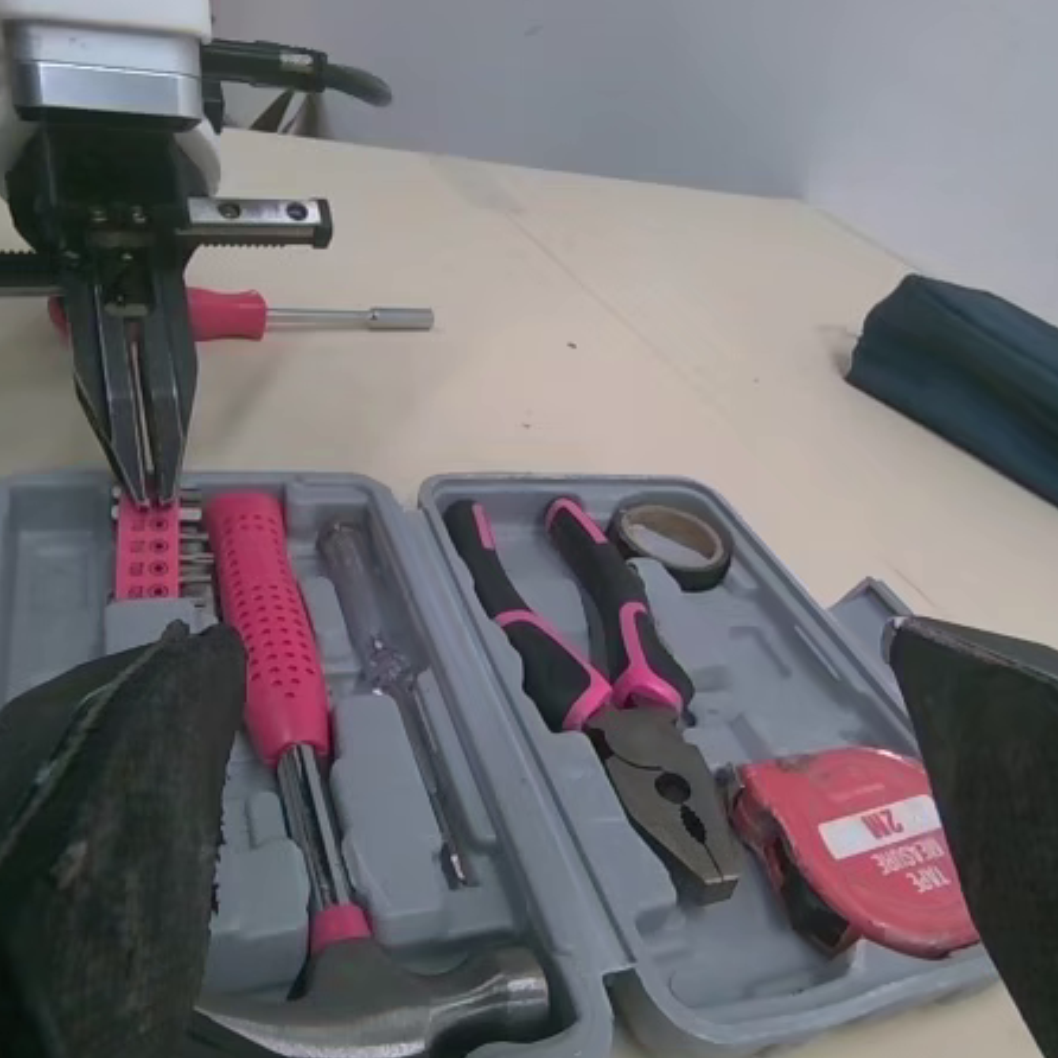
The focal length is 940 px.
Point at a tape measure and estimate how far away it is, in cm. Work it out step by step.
Pixel: (845, 829)
Opposite edges: (815, 756), (874, 941)
Apparent size = √((874 - 815)² + (941 - 756)²) = 194 px
Physical size ≈ 5.0 cm
Depth = focal length · physical size / apparent size = 940 · 5.0 / 194 = 24.2 cm
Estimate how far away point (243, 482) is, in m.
0.29
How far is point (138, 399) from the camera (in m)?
0.27
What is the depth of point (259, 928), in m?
0.18
